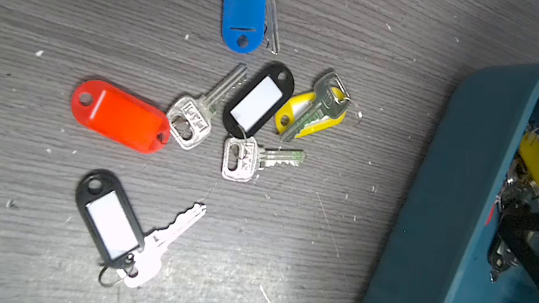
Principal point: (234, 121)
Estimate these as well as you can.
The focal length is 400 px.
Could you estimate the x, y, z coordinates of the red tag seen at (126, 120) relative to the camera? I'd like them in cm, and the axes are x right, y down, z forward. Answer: (-5.8, 0.2, 19.7)
